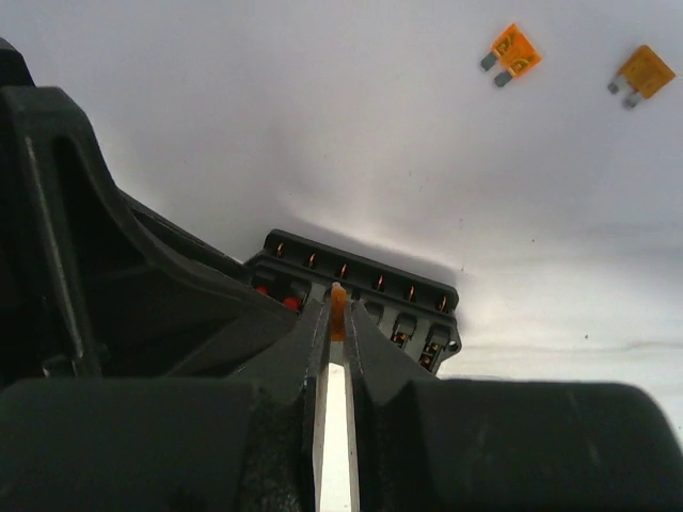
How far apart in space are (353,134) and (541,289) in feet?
0.39

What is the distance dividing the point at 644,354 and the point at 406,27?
0.648ft

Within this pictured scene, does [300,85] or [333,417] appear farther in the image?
[333,417]

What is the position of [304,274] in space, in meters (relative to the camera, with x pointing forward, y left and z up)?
(0.193, 0.018, -0.007)

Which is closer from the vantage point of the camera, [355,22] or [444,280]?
[355,22]

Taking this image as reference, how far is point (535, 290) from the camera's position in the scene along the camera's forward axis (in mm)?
206

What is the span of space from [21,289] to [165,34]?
137mm

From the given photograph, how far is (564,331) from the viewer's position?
21.1cm

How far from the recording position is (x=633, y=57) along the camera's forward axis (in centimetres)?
17.2

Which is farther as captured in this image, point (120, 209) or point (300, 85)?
point (300, 85)

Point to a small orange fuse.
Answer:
[338, 298]

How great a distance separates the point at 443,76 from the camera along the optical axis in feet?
0.59

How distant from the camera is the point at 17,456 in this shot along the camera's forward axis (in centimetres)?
3.0

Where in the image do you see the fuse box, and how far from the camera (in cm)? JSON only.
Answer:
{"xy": [368, 286], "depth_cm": 19.9}

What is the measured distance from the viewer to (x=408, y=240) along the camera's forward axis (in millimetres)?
203

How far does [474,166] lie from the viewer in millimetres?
190

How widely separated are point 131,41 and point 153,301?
0.13 m

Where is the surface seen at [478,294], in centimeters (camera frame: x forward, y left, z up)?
(20.9, -6.7, -1.8)

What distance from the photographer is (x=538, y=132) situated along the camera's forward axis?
0.18m
